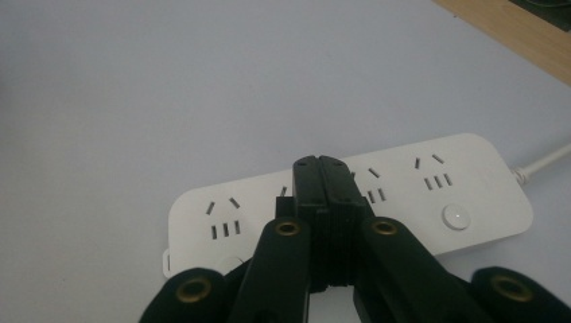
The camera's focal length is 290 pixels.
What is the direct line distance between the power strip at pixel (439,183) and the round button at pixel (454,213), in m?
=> 0.019
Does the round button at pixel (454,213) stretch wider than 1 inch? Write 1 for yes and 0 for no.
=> 0
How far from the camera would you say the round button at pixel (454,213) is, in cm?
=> 15.9
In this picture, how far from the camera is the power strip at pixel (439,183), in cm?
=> 16.9
